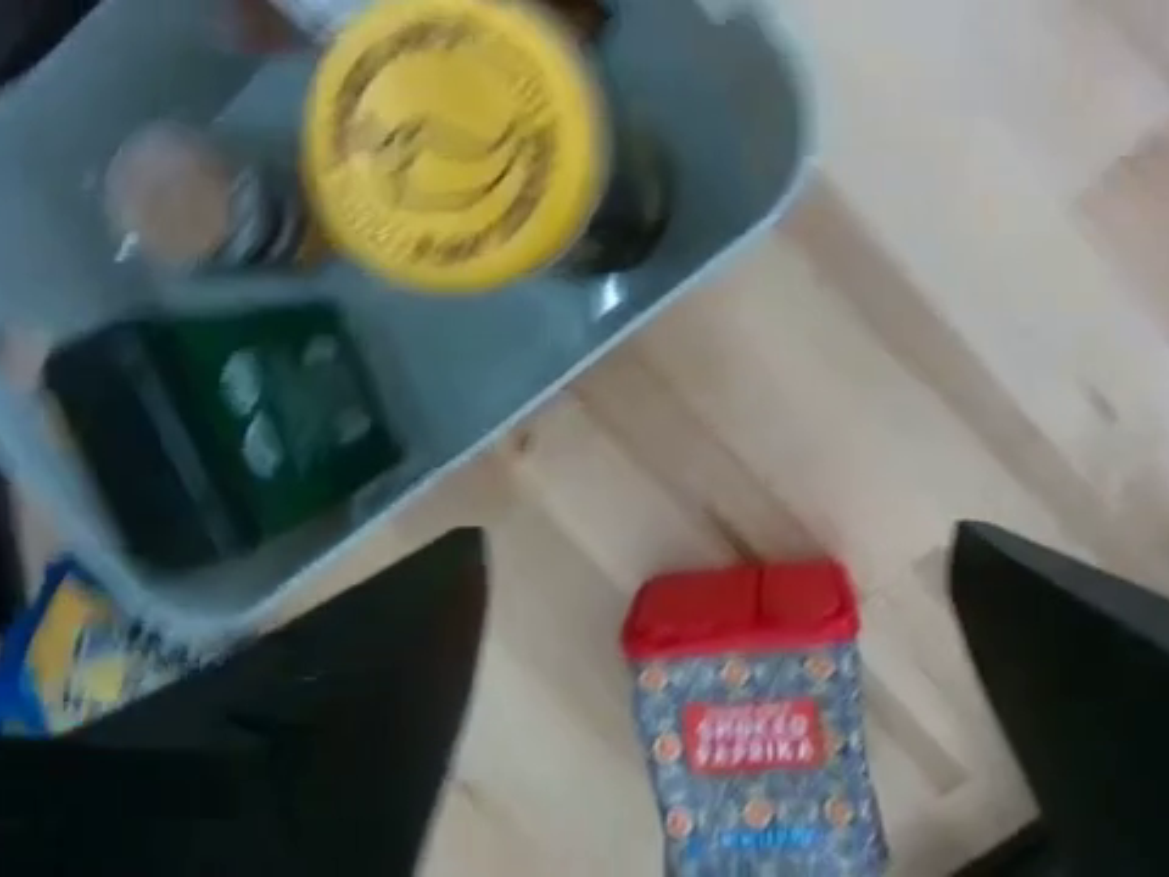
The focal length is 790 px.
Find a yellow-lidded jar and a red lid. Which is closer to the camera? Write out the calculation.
Yellow-lidded jar: pixel (459, 132), depth ≈ 12.8 cm
Red lid: pixel (778, 607), depth ≈ 21.4 cm
Depths: 12.8 < 21.4
Closer: yellow-lidded jar
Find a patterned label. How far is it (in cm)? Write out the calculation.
Location: (751, 739)
Opposite edges: (688, 738), (821, 735)
Apparent size = √((821 − 688)² + (738 − 735)²) = 133 px
Real size ≈ 3.6 cm
Distance = focal length × real size ÷ apparent size = 790 × 3.6 ÷ 133 = 21.4 cm
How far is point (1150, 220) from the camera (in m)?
0.220
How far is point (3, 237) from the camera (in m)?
0.203
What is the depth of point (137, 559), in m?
0.177
